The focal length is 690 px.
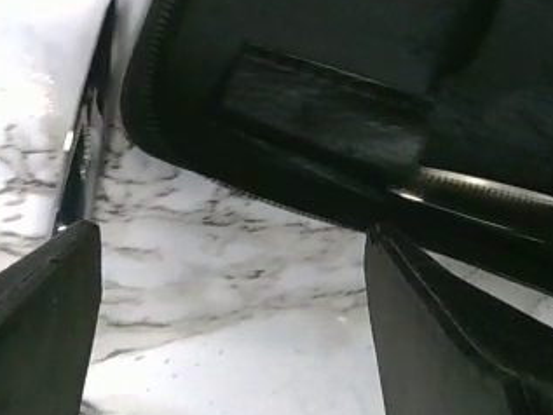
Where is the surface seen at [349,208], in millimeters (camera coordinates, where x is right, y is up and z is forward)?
(20, 0, 190)

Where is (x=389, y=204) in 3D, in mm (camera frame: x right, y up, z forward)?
(31, 1, 190)

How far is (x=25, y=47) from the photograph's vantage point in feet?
0.54

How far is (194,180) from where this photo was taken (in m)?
0.19

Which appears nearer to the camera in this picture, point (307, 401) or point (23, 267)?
point (23, 267)

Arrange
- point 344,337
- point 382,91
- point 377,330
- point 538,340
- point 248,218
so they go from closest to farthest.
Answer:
point 538,340 < point 377,330 < point 382,91 < point 248,218 < point 344,337

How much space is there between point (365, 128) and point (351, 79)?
1.3 centimetres

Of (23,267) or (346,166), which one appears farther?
(346,166)

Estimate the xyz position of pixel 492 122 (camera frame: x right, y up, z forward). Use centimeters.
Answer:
(5.8, 2.3, 18.4)

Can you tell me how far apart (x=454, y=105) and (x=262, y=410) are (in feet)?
0.39

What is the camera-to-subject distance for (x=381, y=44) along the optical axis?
17.2 cm

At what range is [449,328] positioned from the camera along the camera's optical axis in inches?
3.51

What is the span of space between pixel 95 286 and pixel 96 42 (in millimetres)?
61

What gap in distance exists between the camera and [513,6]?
6.64 inches

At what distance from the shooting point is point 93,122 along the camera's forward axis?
0.576ft

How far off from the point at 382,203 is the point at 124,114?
0.242 ft

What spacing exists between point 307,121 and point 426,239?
0.166ft

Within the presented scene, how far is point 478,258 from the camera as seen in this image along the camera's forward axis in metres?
0.20

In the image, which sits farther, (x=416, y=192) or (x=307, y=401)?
(x=307, y=401)

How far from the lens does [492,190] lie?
0.19m

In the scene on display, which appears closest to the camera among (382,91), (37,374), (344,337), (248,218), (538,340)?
(538,340)

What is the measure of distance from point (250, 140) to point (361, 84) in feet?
0.11

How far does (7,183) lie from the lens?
7.11 inches
